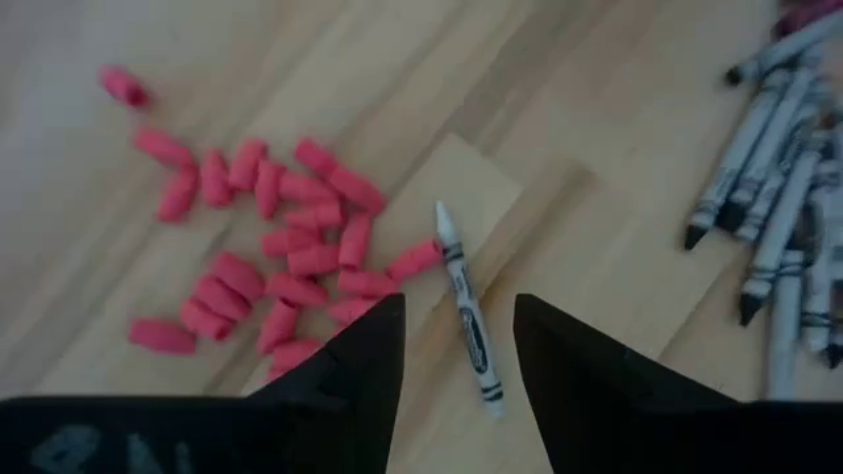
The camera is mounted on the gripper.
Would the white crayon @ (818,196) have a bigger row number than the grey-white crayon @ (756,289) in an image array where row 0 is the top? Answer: no
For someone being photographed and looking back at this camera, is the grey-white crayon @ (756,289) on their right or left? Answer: left
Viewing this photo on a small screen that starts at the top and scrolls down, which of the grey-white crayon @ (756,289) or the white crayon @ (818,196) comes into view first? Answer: the white crayon
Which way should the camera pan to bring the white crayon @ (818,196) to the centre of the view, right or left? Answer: right
